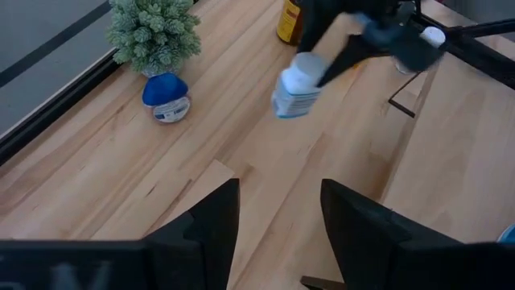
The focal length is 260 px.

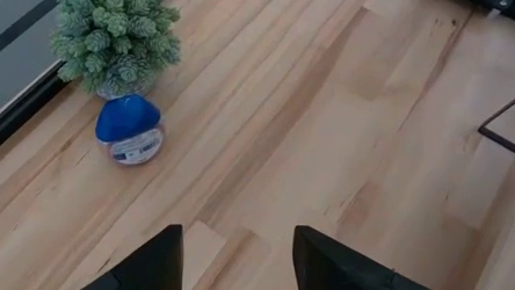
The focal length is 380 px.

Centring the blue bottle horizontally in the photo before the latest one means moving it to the right.
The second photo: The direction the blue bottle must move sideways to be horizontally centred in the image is right.
